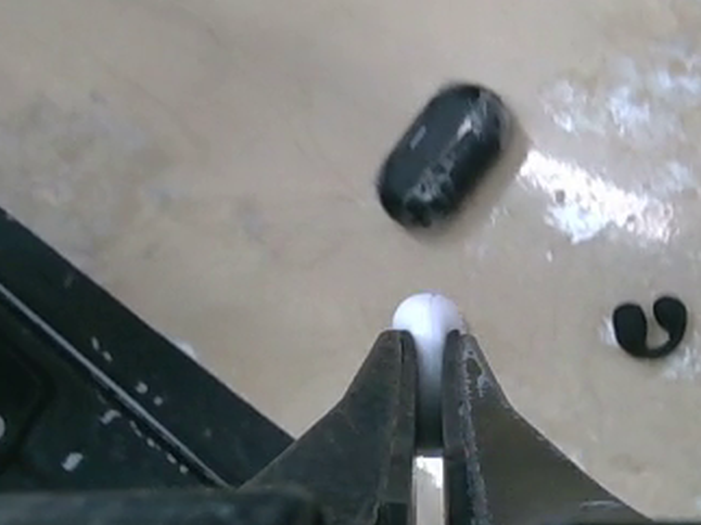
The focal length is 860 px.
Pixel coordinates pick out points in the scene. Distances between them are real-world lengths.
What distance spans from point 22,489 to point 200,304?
0.423 ft

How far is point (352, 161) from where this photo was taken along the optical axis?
39.6cm

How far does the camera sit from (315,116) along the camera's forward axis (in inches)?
16.22

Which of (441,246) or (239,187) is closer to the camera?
(441,246)

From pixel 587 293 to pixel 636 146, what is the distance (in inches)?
2.47

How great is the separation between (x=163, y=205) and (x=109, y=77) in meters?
0.09

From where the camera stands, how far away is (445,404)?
10.7 centimetres

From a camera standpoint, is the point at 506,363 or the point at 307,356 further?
the point at 307,356

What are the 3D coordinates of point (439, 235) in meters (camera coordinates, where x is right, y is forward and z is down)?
(0.038, 0.365, -0.012)

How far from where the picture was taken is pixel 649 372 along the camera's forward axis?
309 mm

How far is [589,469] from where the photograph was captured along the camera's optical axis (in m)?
0.31

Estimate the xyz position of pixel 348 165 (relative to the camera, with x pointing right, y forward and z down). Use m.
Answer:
(0.000, 0.396, -0.045)

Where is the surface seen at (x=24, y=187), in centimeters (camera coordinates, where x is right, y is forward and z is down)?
(-18.2, 50.0, -4.2)

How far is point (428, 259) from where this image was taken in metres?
0.36

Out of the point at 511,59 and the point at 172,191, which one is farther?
the point at 172,191

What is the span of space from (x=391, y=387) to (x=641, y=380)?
22.4cm

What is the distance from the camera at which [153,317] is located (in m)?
0.43

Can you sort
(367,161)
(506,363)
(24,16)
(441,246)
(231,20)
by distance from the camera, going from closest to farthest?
1. (506,363)
2. (441,246)
3. (367,161)
4. (231,20)
5. (24,16)

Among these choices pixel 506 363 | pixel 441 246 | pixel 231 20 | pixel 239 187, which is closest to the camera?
pixel 506 363

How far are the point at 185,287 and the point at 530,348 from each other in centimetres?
17.8

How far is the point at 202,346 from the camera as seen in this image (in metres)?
0.41

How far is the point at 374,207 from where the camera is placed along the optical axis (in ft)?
1.26

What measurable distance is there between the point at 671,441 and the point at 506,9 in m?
0.20
